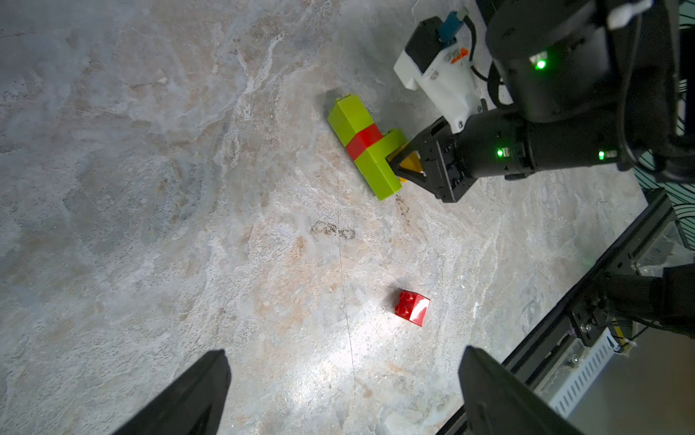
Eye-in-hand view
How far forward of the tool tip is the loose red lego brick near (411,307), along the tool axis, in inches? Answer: Depth-wise, along the approach, the loose red lego brick near (411,307) lies in front of the fingers by 5.9in.
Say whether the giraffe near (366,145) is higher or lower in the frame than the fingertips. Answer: The giraffe near (366,145) is higher in the frame.
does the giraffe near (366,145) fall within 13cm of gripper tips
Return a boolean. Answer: false
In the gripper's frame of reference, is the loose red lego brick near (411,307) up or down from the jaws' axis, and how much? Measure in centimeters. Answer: In the end effector's frame, the vertical correction needed to align with the loose red lego brick near (411,307) is 12.5cm down.
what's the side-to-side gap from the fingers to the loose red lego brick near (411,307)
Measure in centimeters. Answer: The arm's lateral step to align the jaws with the loose red lego brick near (411,307) is 8.0cm right.
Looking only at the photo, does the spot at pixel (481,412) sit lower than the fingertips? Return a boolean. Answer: True.
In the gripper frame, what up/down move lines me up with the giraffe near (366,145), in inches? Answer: For the arm to point straight at the giraffe near (366,145), its up/down shift in the end effector's frame is 1.3in up.
